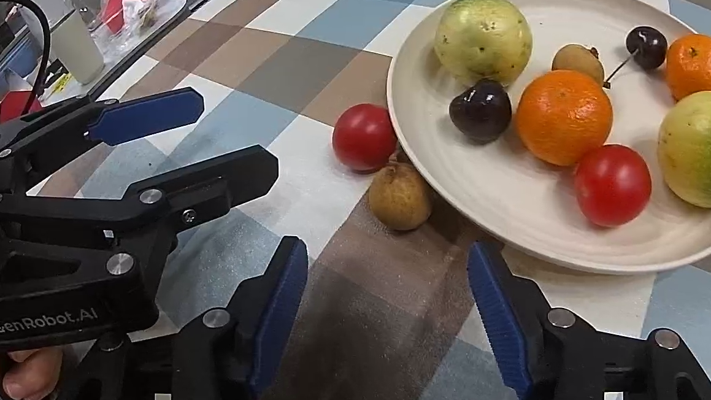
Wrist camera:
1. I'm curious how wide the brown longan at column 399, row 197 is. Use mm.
About 30 mm.
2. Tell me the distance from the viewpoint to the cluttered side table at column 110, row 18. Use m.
About 0.682 m.
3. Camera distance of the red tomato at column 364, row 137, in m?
About 0.178 m.
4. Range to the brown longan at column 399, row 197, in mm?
About 157 mm.
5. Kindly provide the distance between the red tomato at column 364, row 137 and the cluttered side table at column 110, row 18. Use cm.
About 88.3 cm.
